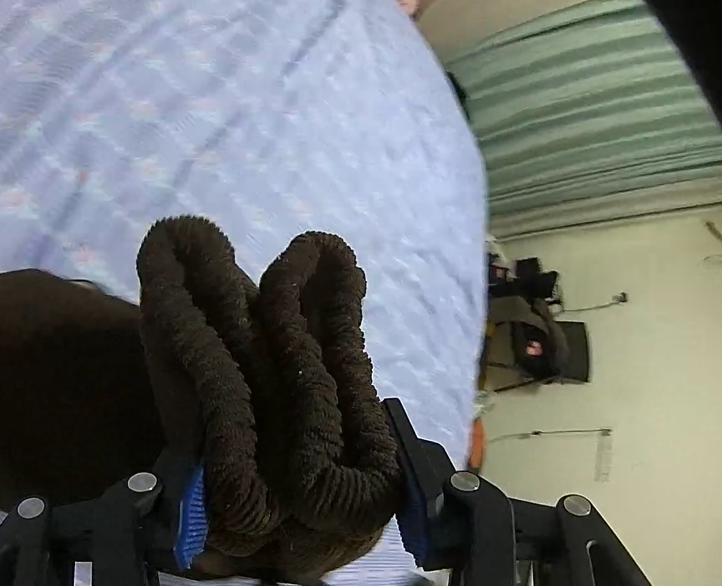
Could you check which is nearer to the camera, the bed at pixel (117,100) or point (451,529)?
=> point (451,529)
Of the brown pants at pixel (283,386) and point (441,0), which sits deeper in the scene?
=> point (441,0)
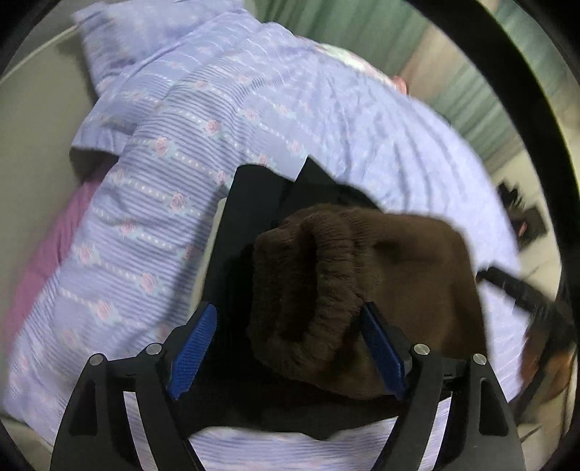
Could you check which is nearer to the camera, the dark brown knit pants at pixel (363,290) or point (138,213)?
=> dark brown knit pants at pixel (363,290)
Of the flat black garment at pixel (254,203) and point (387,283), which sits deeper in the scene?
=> flat black garment at pixel (254,203)
